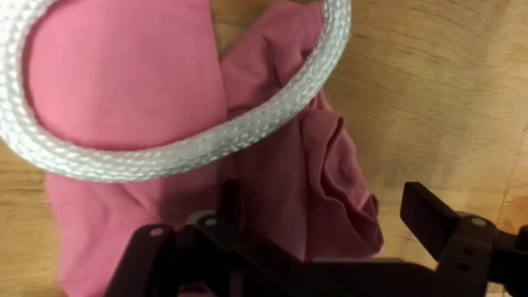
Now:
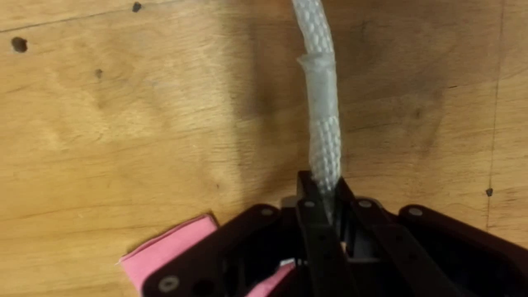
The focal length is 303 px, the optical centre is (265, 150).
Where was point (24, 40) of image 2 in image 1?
out of view
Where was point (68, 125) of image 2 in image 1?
out of view
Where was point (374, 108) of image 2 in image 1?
out of view
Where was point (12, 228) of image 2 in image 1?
out of view
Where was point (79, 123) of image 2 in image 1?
out of view
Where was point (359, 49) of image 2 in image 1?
out of view
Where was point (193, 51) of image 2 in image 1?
out of view
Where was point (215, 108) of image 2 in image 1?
out of view
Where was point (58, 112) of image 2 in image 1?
out of view
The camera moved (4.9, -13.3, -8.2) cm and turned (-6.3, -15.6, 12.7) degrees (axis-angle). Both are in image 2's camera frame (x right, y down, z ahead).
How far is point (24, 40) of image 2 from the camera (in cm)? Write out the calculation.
Match in image 1: out of view, so can't triangulate
Estimated depth: about 18.6 cm
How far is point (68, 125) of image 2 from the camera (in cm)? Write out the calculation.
Match in image 1: out of view, so can't triangulate
Estimated depth: about 20.3 cm
